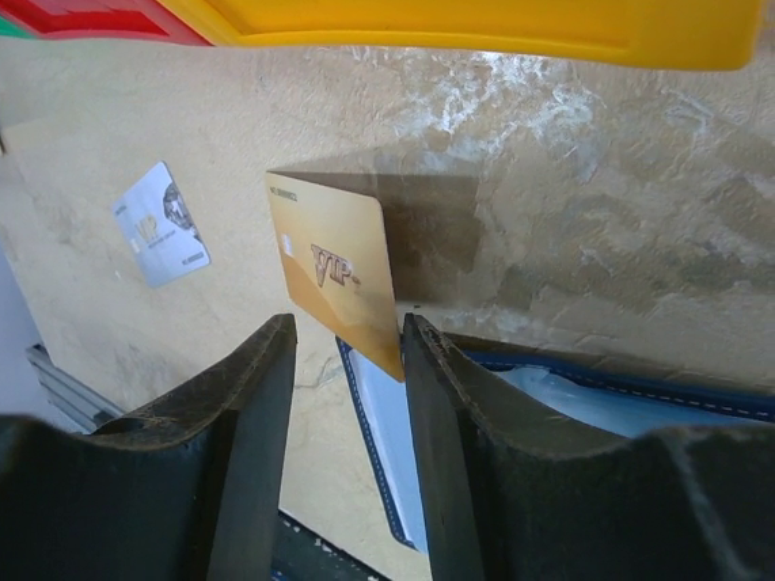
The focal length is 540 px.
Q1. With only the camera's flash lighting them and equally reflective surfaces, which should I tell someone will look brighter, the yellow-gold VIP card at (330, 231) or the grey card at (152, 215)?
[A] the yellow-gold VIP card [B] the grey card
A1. A

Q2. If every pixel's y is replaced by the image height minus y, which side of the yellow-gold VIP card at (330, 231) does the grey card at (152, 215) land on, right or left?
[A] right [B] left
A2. B

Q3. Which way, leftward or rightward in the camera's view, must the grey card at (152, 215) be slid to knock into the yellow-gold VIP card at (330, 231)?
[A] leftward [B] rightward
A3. B

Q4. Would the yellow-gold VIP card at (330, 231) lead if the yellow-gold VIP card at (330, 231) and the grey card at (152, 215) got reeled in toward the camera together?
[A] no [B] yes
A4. B

